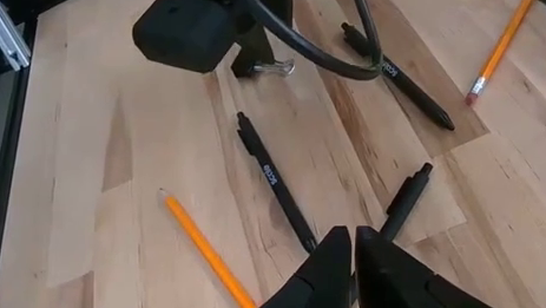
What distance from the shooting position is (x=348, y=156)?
0.270 metres

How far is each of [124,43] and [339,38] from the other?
0.828ft

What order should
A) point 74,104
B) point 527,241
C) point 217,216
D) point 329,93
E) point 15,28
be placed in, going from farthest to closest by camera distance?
point 15,28
point 74,104
point 329,93
point 217,216
point 527,241

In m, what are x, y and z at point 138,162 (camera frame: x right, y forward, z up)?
(-0.114, 0.347, -0.008)

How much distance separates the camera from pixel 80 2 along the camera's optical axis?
54.4 cm

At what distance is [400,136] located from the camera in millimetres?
262

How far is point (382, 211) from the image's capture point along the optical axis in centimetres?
23.9

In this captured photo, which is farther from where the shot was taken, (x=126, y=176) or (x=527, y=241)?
(x=126, y=176)

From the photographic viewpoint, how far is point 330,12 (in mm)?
356

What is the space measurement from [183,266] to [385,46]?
23.1 cm

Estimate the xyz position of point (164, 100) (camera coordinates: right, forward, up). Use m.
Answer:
(-0.100, 0.377, 0.049)

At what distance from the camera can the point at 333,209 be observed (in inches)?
9.97

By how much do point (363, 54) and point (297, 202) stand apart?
5.36 inches

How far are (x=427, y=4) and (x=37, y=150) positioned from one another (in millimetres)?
394

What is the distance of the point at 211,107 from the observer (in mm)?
349

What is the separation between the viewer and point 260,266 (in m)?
0.252

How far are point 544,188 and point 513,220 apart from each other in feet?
0.091

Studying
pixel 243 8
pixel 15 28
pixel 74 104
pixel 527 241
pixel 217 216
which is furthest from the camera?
pixel 15 28

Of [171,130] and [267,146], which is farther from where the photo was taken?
[171,130]

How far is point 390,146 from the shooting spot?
261mm

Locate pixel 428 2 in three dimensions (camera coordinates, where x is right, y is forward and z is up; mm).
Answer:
(132, 318, 128)

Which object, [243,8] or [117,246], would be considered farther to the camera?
[117,246]

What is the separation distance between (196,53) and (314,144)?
0.350 feet
